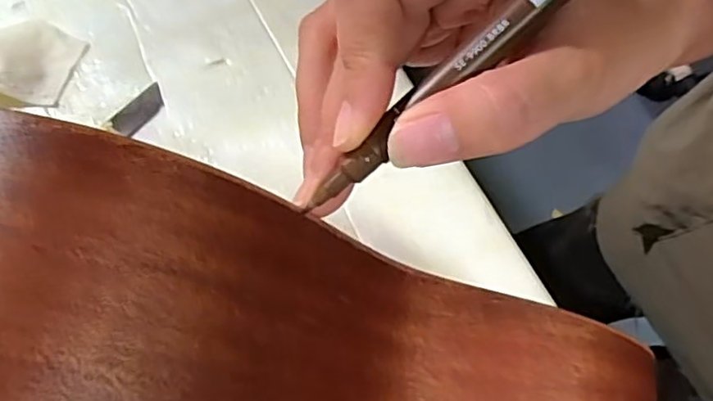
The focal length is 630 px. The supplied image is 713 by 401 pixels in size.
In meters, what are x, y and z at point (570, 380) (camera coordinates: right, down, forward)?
(0.064, 0.054, 0.190)

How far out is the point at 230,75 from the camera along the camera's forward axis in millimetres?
407

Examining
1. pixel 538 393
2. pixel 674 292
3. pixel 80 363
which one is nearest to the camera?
pixel 80 363

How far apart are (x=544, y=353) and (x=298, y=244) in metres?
0.09

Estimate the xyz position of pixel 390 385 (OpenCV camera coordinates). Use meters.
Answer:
(0.010, 0.053, 0.182)

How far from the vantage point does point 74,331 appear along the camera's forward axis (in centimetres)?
12.7

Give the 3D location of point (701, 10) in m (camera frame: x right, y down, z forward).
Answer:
(0.109, -0.060, 0.200)

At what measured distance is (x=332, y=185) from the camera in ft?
0.54

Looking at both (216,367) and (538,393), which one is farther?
(538,393)

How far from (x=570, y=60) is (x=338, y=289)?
8.5cm

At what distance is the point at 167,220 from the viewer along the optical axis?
0.14 metres

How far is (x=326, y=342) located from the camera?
167 mm

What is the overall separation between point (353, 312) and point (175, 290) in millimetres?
56

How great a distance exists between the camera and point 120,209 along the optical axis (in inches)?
5.40

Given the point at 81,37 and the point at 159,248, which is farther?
the point at 81,37

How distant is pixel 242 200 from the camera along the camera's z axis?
15.3cm

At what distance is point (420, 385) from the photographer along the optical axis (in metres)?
0.19

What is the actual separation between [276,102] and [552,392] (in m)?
0.26

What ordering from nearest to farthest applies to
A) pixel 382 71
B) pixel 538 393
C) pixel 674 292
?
pixel 382 71, pixel 538 393, pixel 674 292

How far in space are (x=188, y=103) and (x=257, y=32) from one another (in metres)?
0.07

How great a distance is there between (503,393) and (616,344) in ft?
0.14

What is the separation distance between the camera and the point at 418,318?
7.58 inches

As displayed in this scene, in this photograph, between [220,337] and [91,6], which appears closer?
[220,337]
